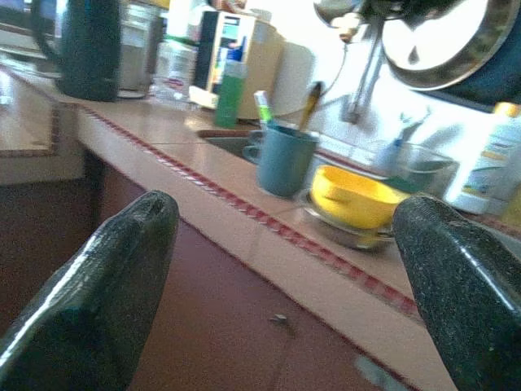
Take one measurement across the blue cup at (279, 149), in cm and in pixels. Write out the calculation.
Real size ≈ 10.5 cm
Edge pixels: (265, 189), (287, 127)
Apparent size = sqrt((287 - 265)^2 + (189 - 127)^2) = 66 px
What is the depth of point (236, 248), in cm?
45.0
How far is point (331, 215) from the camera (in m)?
0.395
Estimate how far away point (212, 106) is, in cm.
98.7
